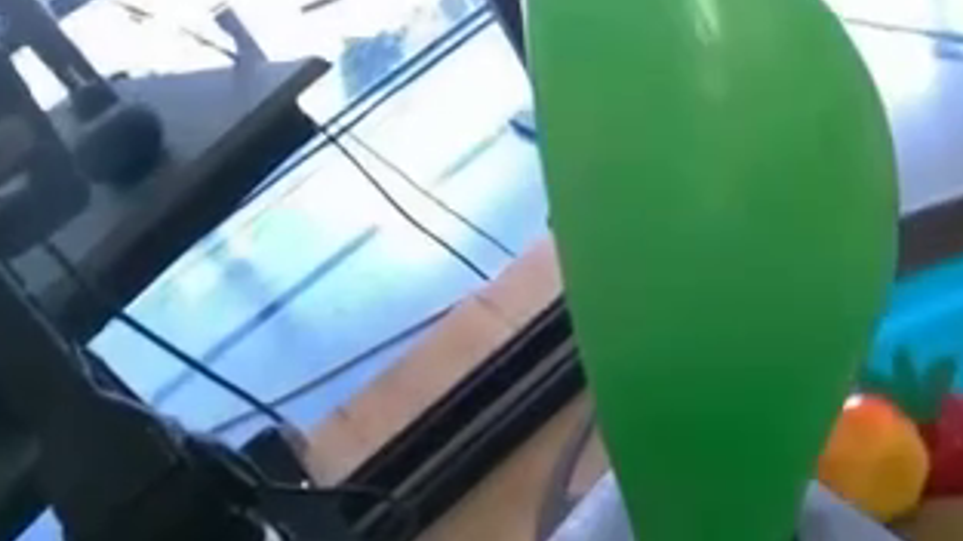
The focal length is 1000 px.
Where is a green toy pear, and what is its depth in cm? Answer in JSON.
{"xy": [709, 109], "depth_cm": 6.0}
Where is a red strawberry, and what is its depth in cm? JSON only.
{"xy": [961, 438], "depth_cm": 24.8}
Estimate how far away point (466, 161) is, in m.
3.030
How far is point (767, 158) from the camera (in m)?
0.061
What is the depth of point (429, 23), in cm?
367.5
